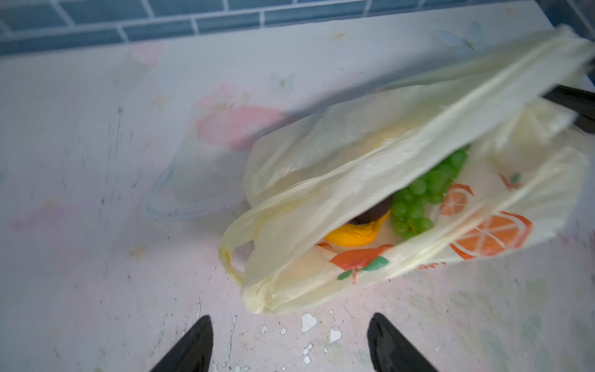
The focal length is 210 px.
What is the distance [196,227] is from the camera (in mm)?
284

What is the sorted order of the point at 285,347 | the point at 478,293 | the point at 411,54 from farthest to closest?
the point at 411,54 → the point at 478,293 → the point at 285,347

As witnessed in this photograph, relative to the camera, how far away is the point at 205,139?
1.045 ft

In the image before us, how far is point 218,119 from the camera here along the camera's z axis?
32.9cm

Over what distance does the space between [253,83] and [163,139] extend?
0.544 ft

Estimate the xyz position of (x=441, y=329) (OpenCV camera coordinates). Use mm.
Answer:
(200, 157, 274)

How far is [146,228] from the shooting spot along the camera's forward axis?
0.280m

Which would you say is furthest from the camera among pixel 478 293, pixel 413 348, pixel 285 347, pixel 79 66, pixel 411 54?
pixel 411 54

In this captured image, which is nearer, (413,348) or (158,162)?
(413,348)

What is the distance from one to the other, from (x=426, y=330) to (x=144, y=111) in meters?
0.500

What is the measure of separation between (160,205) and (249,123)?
0.561 feet

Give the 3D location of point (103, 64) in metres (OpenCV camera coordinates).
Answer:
(-0.302, -0.208, 0.338)

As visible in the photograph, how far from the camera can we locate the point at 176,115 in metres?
0.325

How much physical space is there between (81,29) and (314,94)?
15.29 inches

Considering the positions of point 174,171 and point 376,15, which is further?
point 376,15

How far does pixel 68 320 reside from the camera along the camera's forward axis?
0.247 m

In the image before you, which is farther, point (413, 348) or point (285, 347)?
point (285, 347)

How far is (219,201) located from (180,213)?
0.175ft

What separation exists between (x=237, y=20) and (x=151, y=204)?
35.2 centimetres

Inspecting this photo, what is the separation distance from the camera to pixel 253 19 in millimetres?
399

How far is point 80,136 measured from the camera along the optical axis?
12.02 inches

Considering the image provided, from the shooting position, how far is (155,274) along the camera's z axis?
266mm

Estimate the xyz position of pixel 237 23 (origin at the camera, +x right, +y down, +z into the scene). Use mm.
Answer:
(-100, -317, 398)
